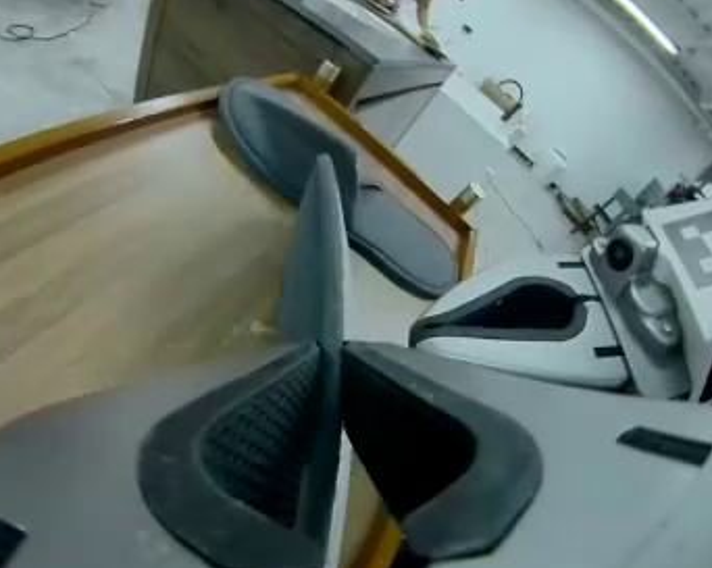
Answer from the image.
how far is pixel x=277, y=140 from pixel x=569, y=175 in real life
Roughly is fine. approx. 558 cm
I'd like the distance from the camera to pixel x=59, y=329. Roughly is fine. approx. 12 cm
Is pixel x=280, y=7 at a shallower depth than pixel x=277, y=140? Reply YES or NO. NO
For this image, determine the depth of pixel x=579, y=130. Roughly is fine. approx. 389 cm
